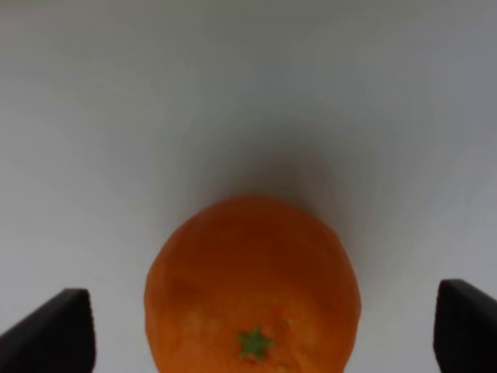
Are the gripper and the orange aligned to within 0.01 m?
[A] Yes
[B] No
B
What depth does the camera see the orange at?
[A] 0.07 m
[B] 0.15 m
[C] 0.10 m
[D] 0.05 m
B
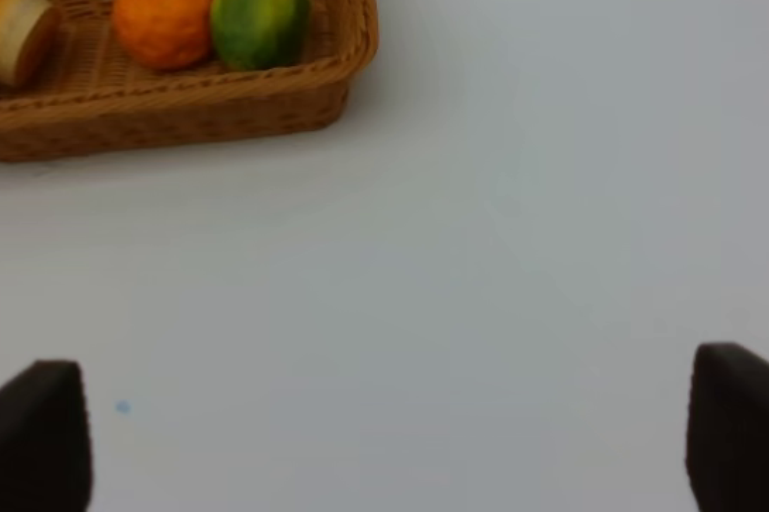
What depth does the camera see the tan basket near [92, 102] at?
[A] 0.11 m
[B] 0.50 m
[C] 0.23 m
B
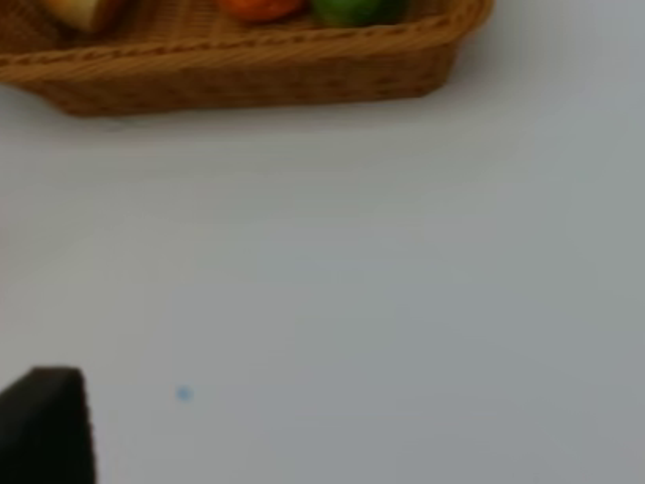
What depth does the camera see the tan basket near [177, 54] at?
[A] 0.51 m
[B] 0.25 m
A
